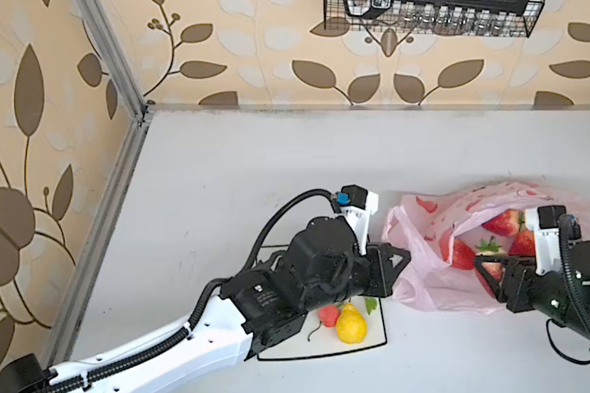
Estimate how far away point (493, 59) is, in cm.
116.4
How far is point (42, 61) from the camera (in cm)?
90.4
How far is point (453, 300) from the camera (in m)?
0.836
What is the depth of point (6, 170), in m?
0.819
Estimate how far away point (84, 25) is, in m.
1.062
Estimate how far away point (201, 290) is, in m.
0.550
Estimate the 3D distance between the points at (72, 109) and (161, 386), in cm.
69.9
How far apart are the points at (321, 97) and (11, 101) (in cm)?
62.9
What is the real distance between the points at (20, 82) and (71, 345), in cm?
45.1
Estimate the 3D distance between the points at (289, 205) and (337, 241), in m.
0.188
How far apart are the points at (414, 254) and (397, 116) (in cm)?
52.3
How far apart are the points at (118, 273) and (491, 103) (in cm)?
89.0
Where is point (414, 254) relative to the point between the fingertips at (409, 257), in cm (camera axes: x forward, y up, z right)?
0.9, 0.3, 0.9
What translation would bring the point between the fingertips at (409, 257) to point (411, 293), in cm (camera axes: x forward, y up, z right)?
-0.8, -5.1, 0.3
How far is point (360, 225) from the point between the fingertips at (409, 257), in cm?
11.0
